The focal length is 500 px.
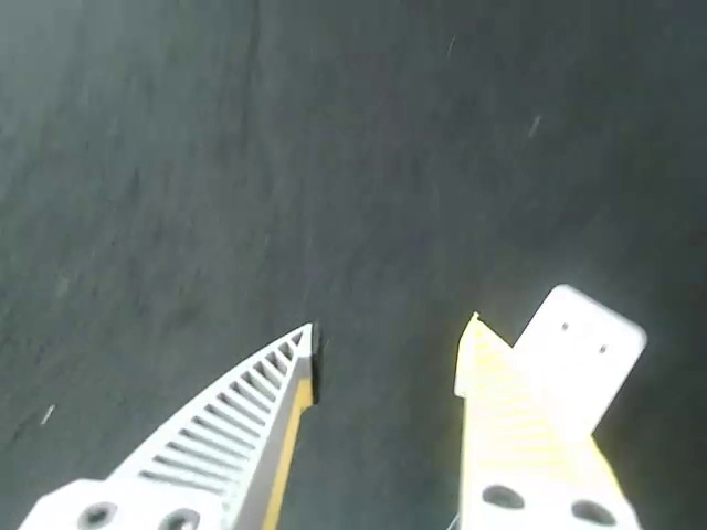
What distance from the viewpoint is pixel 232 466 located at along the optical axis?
0.084m

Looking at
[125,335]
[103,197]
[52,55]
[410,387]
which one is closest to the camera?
[410,387]

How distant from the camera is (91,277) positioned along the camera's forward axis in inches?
8.31

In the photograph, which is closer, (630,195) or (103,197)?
(630,195)

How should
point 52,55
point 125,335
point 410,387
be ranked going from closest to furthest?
point 410,387 → point 125,335 → point 52,55

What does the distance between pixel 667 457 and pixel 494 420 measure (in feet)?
0.318

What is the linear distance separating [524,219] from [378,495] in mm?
109

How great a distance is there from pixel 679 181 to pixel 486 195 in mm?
68

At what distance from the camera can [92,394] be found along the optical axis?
0.191 meters

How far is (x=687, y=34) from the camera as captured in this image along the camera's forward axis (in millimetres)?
203

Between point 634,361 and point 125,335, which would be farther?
point 125,335

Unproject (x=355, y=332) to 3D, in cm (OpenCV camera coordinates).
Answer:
(0.5, 2.7, 18.2)

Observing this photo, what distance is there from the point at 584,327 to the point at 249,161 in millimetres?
146

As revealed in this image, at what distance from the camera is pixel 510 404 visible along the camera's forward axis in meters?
0.097

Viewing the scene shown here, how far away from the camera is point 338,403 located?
0.571 ft

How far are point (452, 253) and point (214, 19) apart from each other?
172mm

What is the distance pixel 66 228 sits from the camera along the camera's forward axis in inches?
8.77

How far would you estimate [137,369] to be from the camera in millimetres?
192

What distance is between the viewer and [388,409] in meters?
0.171

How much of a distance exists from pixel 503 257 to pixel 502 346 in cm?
7.2

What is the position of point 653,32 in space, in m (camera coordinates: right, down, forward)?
(0.128, -0.093, 0.206)

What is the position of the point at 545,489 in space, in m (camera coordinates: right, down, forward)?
(0.030, 0.035, 0.076)

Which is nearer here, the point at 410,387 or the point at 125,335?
the point at 410,387
